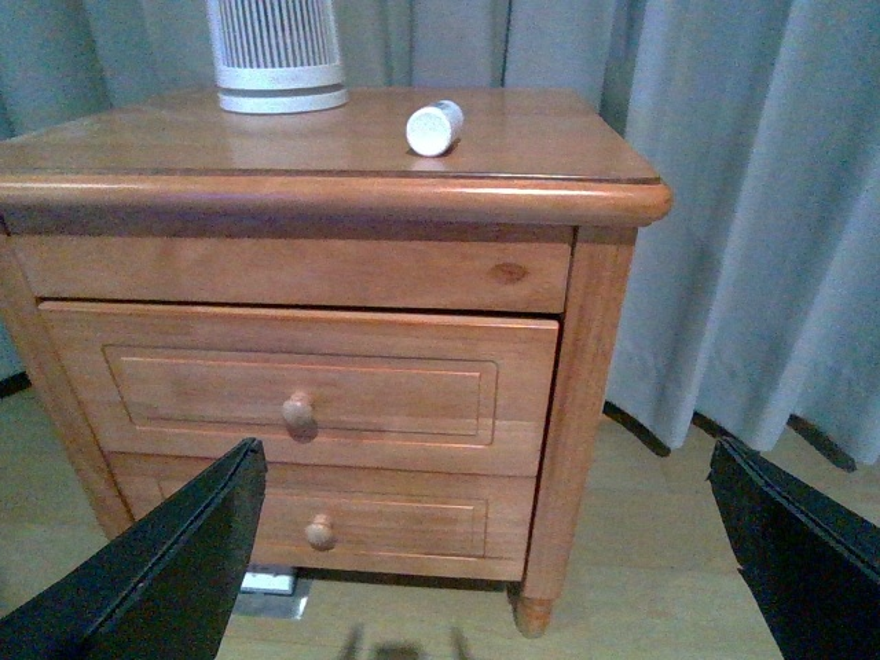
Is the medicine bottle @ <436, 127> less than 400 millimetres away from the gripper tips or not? Yes.
